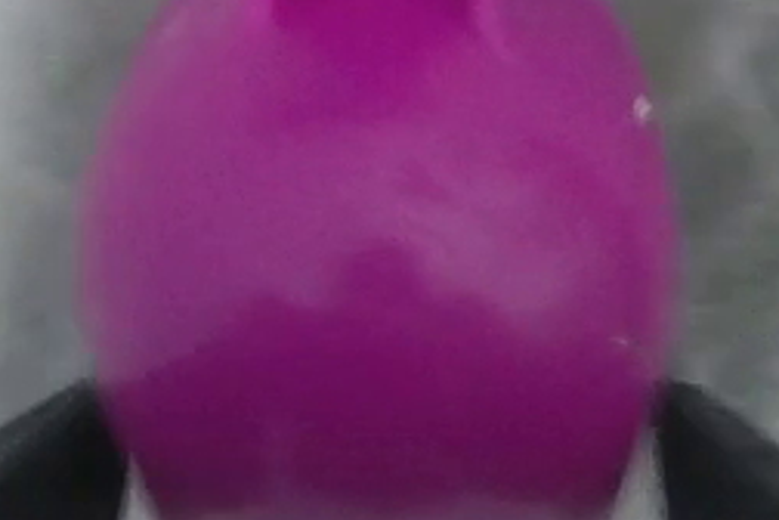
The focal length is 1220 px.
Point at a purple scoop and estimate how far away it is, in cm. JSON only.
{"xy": [384, 236], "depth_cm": 10.0}
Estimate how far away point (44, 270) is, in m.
0.143
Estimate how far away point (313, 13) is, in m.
0.102
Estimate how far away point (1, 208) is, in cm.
13.8
